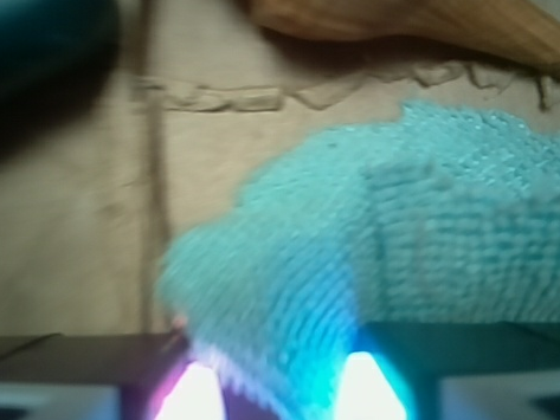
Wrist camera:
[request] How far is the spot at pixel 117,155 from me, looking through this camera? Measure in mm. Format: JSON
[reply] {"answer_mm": 69}
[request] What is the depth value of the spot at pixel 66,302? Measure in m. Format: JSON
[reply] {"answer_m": 0.067}
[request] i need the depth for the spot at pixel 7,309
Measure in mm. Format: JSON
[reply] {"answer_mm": 67}
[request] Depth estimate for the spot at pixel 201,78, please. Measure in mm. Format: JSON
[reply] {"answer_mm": 73}
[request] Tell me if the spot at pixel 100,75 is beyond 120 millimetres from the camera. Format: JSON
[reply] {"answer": false}
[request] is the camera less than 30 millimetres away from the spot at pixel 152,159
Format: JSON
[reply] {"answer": false}
